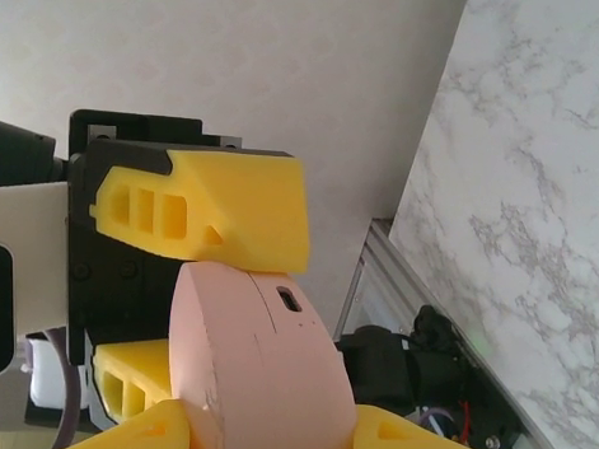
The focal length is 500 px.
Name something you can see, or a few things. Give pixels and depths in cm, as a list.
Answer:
- case (267, 402): 7.5 cm

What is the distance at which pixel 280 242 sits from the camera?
0.346ft

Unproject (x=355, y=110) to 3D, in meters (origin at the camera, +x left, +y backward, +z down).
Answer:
(-0.079, -0.733, -0.164)

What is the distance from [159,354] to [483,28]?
0.585 m

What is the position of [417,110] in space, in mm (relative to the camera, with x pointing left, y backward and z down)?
(-173, -759, -169)

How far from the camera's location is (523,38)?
53.3cm

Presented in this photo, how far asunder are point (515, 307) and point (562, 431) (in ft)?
0.389

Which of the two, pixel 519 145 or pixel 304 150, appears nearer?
pixel 519 145

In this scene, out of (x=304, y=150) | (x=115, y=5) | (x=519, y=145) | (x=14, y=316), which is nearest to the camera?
(x=14, y=316)

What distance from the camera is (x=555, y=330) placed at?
0.456m

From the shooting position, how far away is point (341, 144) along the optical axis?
29.62 inches

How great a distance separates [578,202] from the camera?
1.468 ft

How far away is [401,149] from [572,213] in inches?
14.07

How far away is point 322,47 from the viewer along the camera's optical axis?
2.234 ft

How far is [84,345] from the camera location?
0.158 meters

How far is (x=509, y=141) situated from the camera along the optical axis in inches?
21.14

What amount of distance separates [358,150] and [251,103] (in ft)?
0.589
